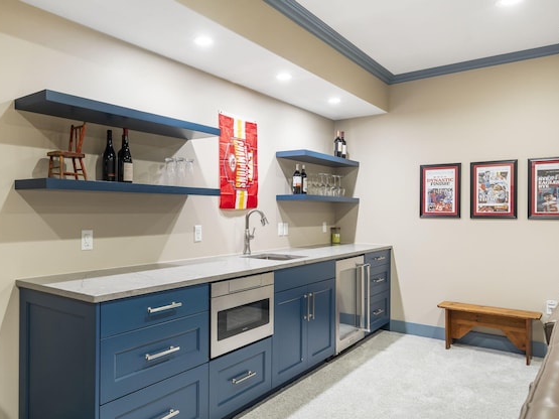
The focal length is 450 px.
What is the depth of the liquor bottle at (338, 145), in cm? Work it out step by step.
Opposite edges: (338, 130), (337, 156)
True size ≈ 28.5 cm
Apparent size = √((338 - 337)² + (156 - 130)²) = 26 px
Depth = focal length × true size / apparent size = 450 × 28.5 / 26 = 493.3 cm
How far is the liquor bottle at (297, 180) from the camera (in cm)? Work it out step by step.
Opposite edges: (297, 163), (296, 194)
True size ≈ 28.3 cm
Apparent size = √((297 - 296)² + (194 - 163)²) = 31 px
Depth = focal length × true size / apparent size = 450 × 28.3 / 31 = 410.8 cm
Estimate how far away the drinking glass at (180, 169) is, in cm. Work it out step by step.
Opposite edges: (180, 157), (180, 185)
True size ≈ 19.1 cm
Apparent size = 185 - 157 = 28 px
Depth = focal length × true size / apparent size = 450 × 19.1 / 28 = 307.0 cm
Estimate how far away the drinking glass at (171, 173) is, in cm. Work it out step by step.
Opposite edges: (170, 157), (170, 185)
True size ≈ 18.5 cm
Apparent size = 185 - 157 = 28 px
Depth = focal length × true size / apparent size = 450 × 18.5 / 28 = 297.3 cm
